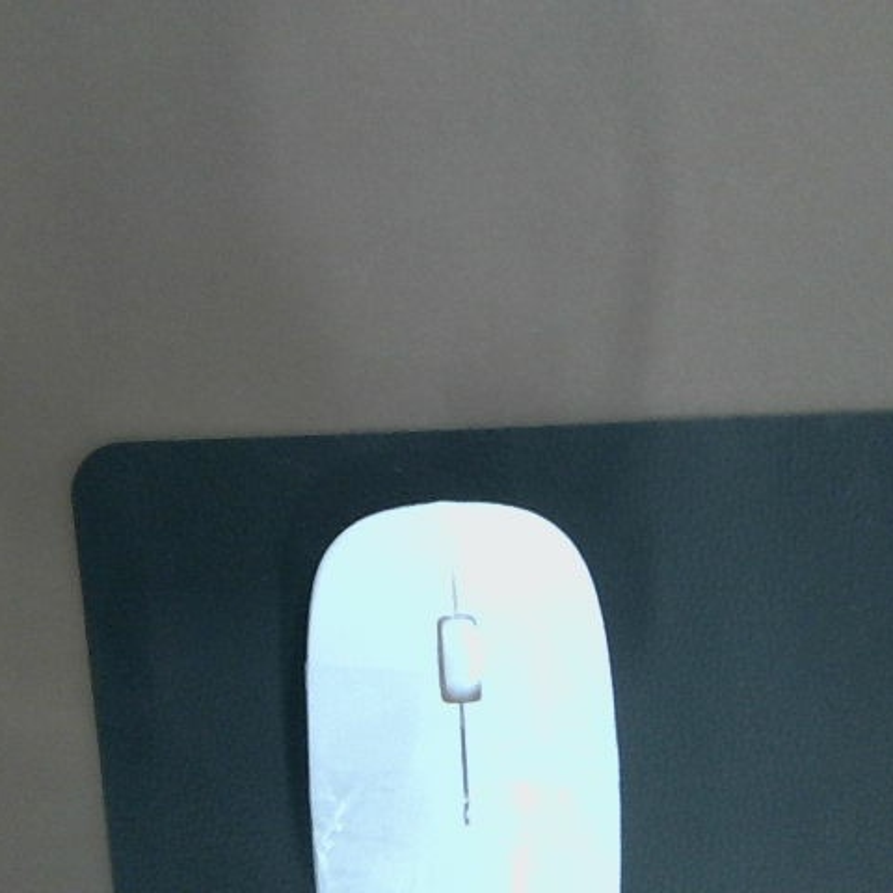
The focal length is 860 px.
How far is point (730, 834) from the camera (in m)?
0.19
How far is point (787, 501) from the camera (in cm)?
17.9
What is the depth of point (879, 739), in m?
0.19
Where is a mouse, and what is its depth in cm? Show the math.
Location: (460, 696)
Opposite edges: (308, 702), (613, 695)
Size in the image = sqrt((613 - 308)^2 + (702 - 695)^2) = 305 px
Real size ≈ 6.3 cm
Depth = focal length * real size / size in the image = 860 * 6.3 / 305 = 17.8 cm
